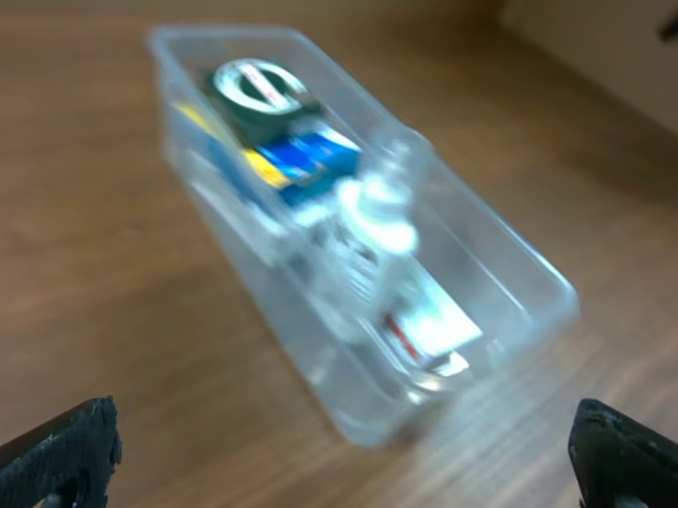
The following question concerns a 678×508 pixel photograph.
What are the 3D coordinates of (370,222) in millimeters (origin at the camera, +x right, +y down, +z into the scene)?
(17, -17, 259)

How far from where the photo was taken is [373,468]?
0.26 meters

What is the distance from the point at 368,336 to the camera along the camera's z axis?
21.1 cm

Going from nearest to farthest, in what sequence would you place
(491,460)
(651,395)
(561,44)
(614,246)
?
1. (491,460)
2. (651,395)
3. (614,246)
4. (561,44)

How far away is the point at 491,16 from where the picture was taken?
34.73 inches

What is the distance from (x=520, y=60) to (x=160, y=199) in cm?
66.0

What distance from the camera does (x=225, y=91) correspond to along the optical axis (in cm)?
31.4

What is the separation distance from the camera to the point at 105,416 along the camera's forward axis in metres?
0.09

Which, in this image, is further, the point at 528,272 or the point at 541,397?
the point at 541,397

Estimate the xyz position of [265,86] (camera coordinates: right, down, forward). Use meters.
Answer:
(-0.050, -0.115, 0.324)

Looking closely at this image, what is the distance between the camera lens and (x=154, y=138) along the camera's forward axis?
40.4cm

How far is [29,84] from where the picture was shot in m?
0.41

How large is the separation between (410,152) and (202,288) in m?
0.16

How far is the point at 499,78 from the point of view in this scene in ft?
2.25

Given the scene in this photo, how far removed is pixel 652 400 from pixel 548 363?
8.3cm

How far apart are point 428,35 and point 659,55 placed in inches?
14.42

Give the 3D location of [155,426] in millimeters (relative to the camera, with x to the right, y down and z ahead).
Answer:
(-95, 90, 245)

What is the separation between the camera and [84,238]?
1.038 ft

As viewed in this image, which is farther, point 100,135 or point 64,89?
point 64,89

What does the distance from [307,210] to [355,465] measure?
16.0cm

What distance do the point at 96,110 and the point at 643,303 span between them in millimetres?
511

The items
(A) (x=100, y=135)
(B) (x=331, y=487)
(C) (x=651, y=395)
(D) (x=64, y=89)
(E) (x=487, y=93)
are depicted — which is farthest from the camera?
(E) (x=487, y=93)
